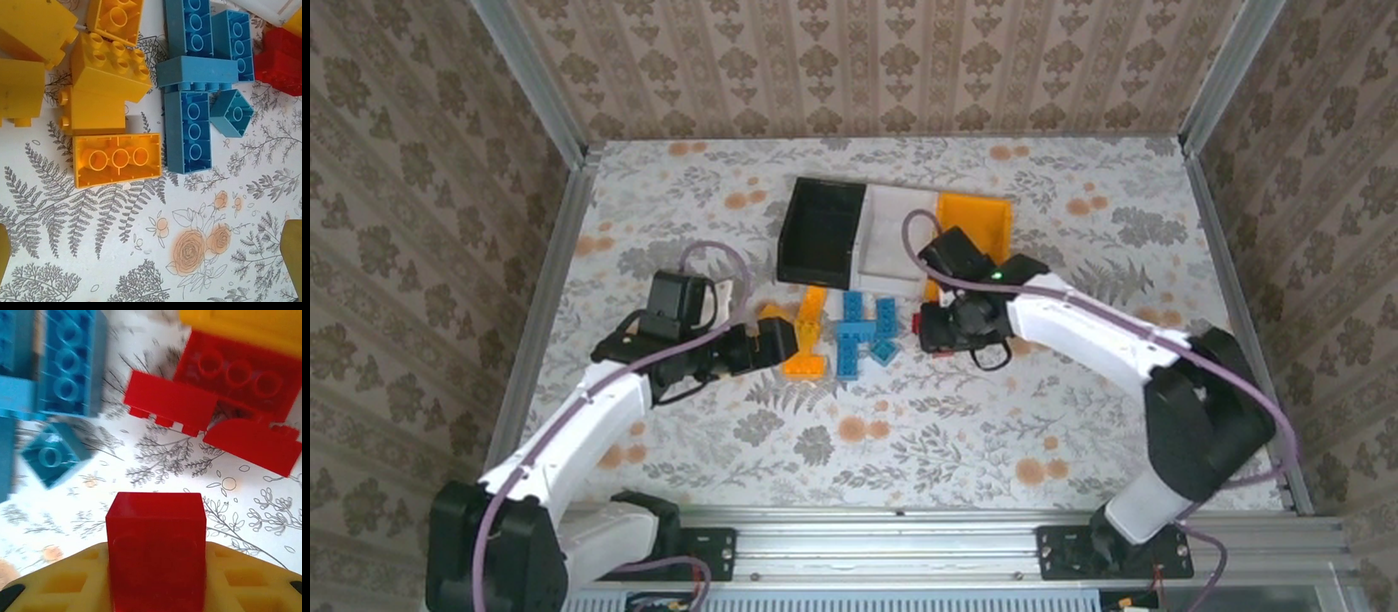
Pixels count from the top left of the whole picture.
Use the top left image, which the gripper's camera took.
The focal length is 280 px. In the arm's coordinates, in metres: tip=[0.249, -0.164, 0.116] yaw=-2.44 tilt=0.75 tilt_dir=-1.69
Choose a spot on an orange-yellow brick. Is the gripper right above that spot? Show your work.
Orange-yellow brick: at (116, 160)
Going straight down, the gripper lands at: (55, 191)
Gap right in the picture ≈ 0.036 m
Gap up in the picture ≈ 0.019 m
Picture right, in the arm's axes = (cos(yaw), sin(yaw)) = (cos(-2.44), sin(-2.44)) = (-0.764, -0.645)
Picture up, in the arm's axes = (-sin(yaw), cos(yaw)) = (0.645, -0.764)
Move = gap right × picture right + gap up × picture up = 0.036 × (-0.764, -0.645) + 0.019 × (0.645, -0.764) = (-0.015, -0.038) m
New position = tip + move = (0.249, -0.164) + (-0.015, -0.038) = (0.234, -0.202) m
Distance to move = √((-0.015)² + (-0.038)²) = 0.041 m
Lined up (within 0.02 m)? 0.041 ≥ 0.02, so no
